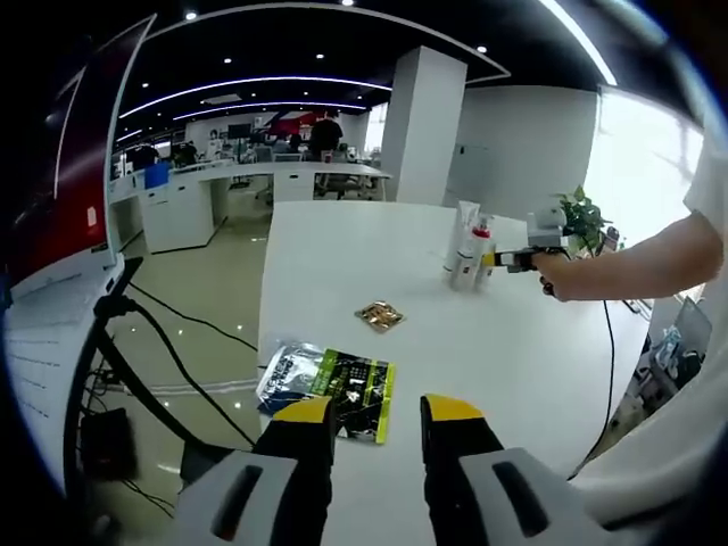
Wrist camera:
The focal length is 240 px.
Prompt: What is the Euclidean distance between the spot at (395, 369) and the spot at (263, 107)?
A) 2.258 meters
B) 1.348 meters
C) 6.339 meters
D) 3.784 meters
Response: C)

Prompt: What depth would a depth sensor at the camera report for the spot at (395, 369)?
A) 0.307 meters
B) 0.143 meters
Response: A)

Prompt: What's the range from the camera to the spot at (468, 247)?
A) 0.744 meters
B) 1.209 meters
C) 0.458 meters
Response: C)

